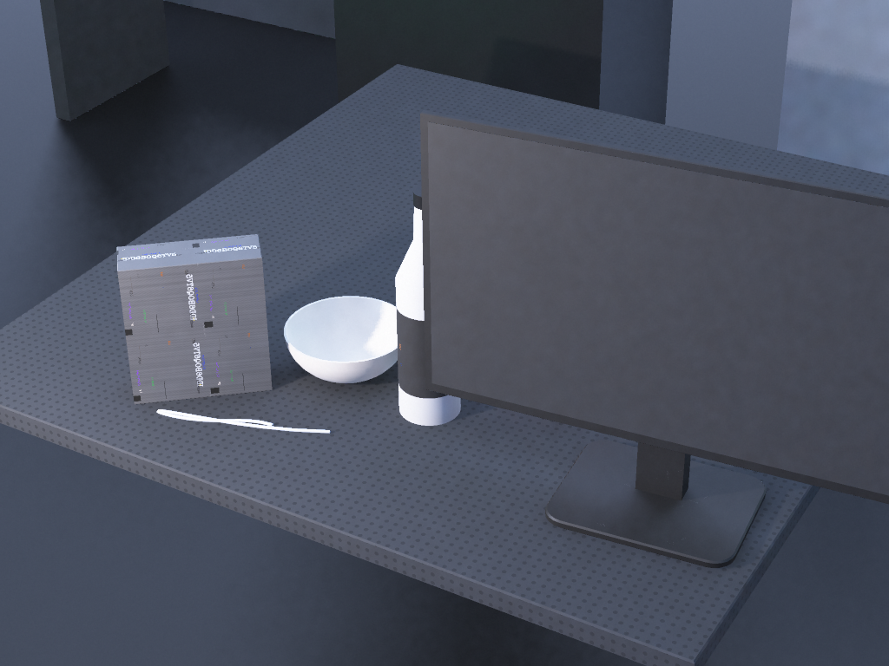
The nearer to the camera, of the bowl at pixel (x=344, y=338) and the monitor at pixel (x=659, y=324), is the monitor.
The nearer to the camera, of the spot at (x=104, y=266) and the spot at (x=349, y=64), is the spot at (x=104, y=266).
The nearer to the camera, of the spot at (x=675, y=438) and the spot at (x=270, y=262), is the spot at (x=675, y=438).
